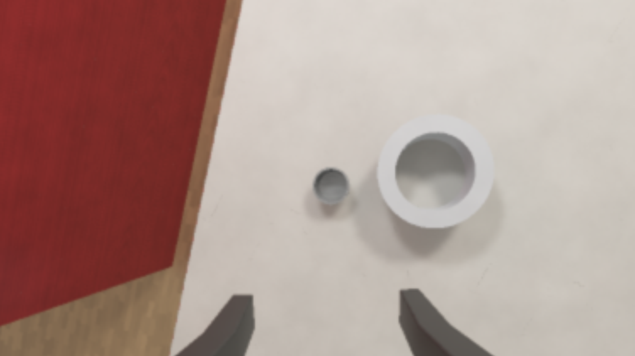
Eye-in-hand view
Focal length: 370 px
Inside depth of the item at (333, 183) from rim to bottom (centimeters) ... 2.0 centimeters
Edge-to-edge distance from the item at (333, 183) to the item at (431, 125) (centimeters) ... 3.1 centimeters
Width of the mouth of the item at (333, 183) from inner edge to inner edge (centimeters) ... 3.6 centimeters
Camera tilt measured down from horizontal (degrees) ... 79 deg
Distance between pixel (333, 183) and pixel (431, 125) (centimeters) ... 12.3 centimeters
